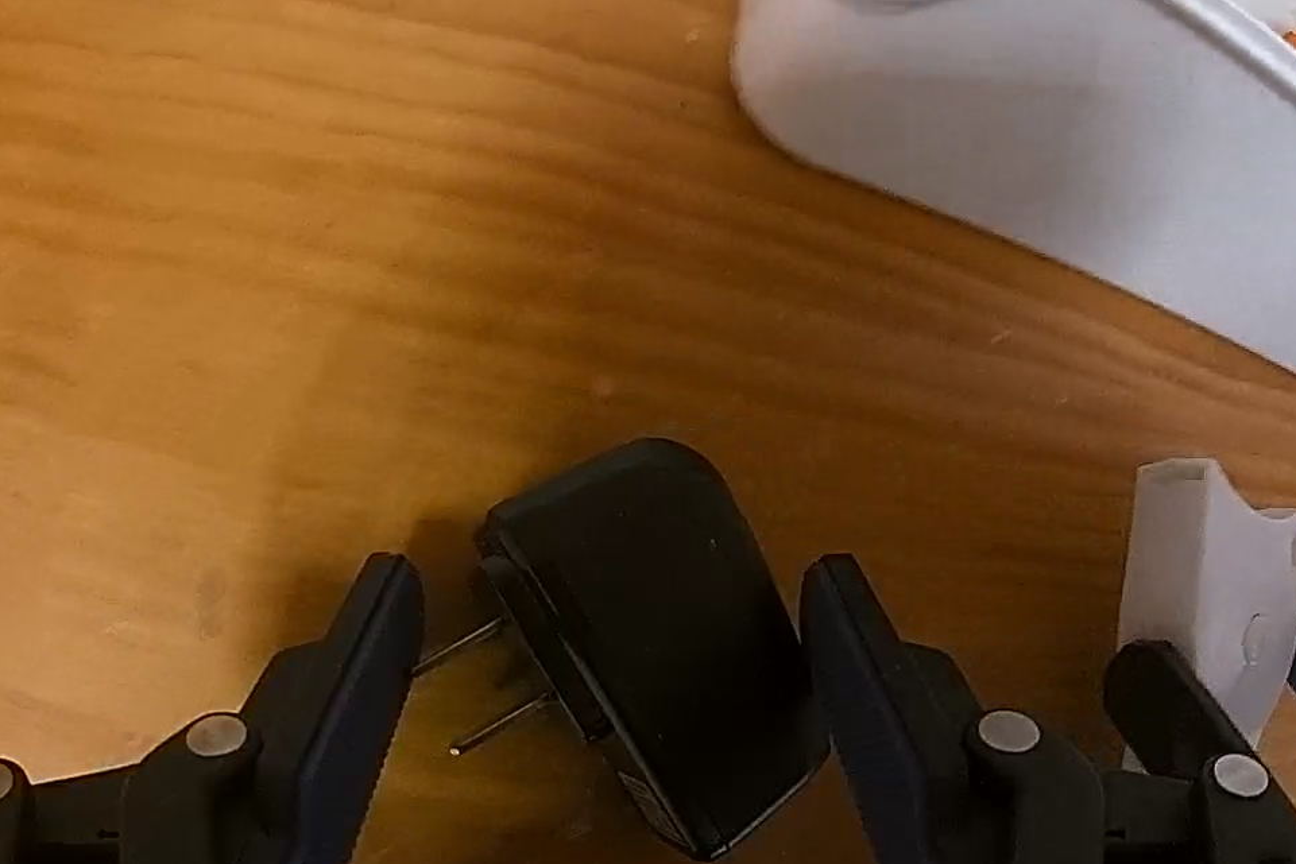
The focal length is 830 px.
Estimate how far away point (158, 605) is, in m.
0.114
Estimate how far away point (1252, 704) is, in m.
0.118
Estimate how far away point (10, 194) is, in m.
0.129
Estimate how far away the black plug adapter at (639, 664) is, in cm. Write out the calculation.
Actual size: about 3.4 cm
Edges: (557, 701), (782, 602)
Size in pixels = sqrt((782 - 557)^2 + (701 - 602)^2) = 246 px
Depth = focal length * actual size / size in pixels = 830 * 3.4 / 246 = 11.5 cm
